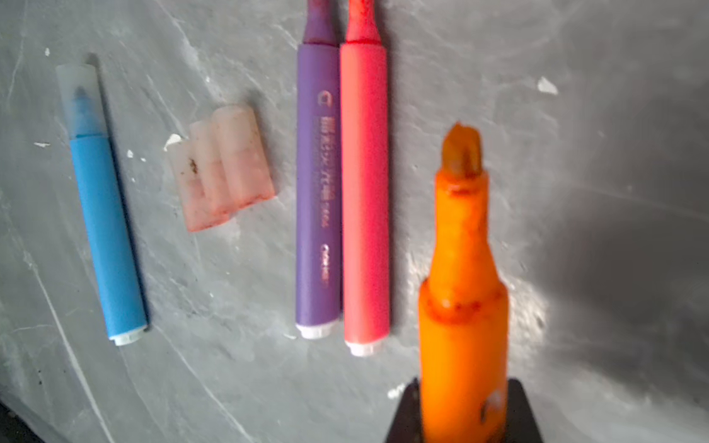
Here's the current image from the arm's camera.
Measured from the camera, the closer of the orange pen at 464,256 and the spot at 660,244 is the orange pen at 464,256.
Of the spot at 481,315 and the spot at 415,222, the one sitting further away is the spot at 415,222.
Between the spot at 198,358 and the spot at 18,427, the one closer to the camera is the spot at 198,358.
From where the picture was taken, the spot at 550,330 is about 0.123 meters away.
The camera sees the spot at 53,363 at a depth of 0.334 meters.
